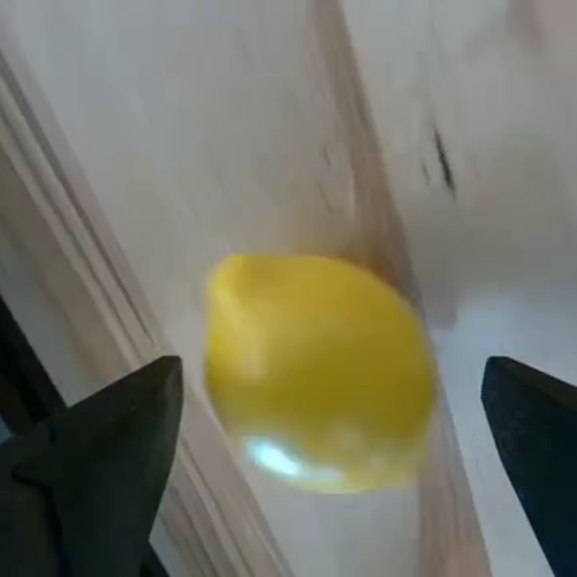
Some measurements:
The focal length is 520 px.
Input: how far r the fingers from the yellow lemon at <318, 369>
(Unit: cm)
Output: Distance is 1.4 cm.
